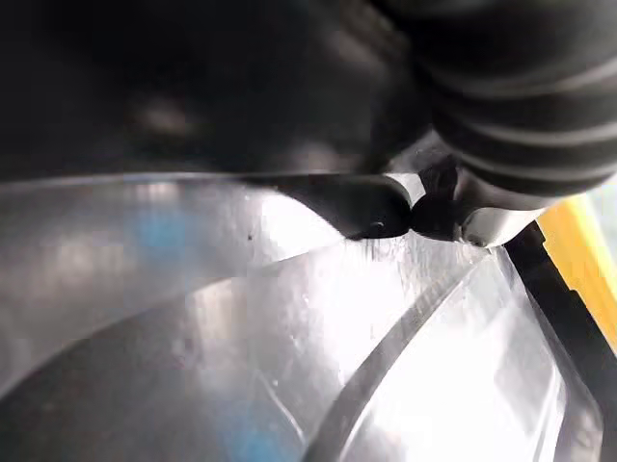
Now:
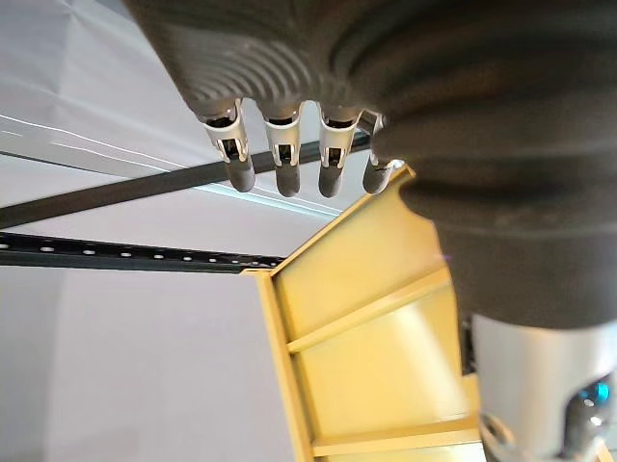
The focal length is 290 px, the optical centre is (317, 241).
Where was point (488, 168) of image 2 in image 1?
on the gripper
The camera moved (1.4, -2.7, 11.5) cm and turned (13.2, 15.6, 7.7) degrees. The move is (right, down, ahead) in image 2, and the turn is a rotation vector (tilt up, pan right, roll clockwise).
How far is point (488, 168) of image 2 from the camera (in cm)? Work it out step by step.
Same point in image 1: it moves with the camera, so can't triangulate
Depth by eye: about 5.7 cm
